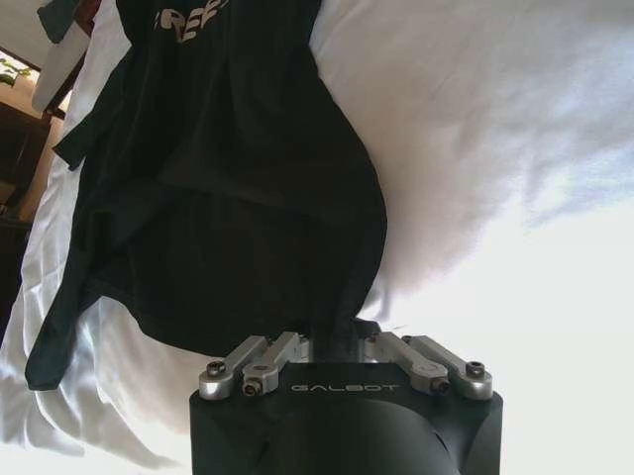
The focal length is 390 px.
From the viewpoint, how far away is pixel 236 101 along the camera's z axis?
0.290 m

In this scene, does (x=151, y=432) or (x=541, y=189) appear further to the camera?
(x=151, y=432)

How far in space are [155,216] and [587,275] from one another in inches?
12.70

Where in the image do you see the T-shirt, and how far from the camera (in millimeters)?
[238,178], 271 millimeters

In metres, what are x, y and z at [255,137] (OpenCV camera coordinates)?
(-0.042, -0.076, 0.284)

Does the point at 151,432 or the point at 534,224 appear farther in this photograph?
the point at 151,432

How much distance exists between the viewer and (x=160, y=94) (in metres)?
0.419

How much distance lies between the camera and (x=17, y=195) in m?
4.258

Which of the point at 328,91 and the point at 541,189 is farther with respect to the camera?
the point at 328,91

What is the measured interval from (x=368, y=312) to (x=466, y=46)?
0.500 ft

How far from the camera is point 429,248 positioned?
0.656ft

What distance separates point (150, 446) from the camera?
336mm

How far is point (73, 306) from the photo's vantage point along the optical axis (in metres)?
0.388

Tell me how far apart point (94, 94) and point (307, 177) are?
1.971ft

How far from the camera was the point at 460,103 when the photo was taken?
0.200 metres

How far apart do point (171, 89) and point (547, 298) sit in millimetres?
415

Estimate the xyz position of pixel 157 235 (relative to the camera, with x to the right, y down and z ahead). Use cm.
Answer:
(-13.5, -0.6, 33.7)

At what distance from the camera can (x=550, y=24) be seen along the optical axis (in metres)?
0.178
